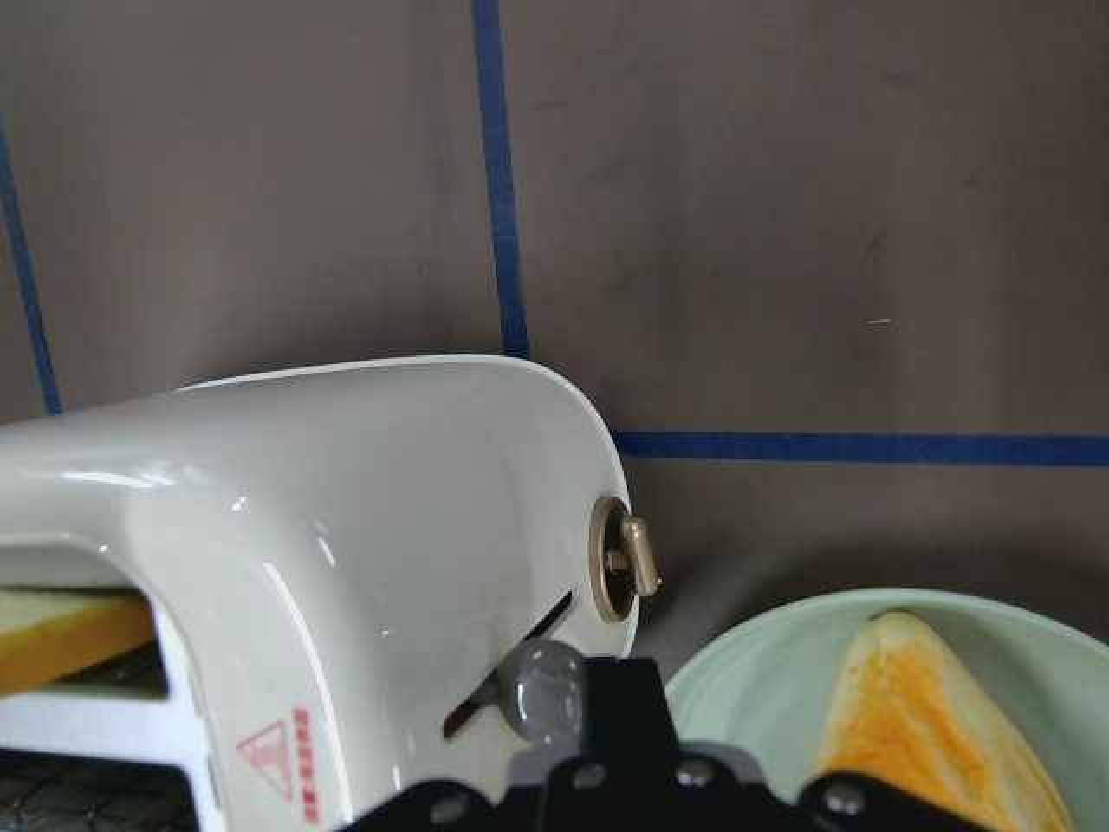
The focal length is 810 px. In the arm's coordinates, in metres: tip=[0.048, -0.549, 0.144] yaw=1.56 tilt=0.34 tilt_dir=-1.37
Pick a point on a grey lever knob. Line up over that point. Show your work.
Grey lever knob: pixel (539, 692)
Where the gripper would land: (716, 509)
Error right in the picture ≈ -0.016 m
Error up in the picture ≈ 0.001 m
Picture right, in the arm's axes = (cos(yaw), sin(yaw)) = (cos(1.56), sin(1.56)) = (0.011, 1.000)
Picture up, in the arm's axes = (-sin(yaw), cos(yaw)) = (-1.000, 0.011)
Move = error right × picture right + error up × picture up = -0.016 × (0.011, 1.000) + 0.001 × (-1.000, 0.011) = (-0.001, -0.016) m
Goal = tip + move = (0.048, -0.549) + (-0.001, -0.016) = (0.047, -0.565) m
Length of the move = √((-0.001)² + (-0.016)²) = 0.016 m
Lined up to begin with (within 0.02 m)? 0.016 < 0.02, so yes
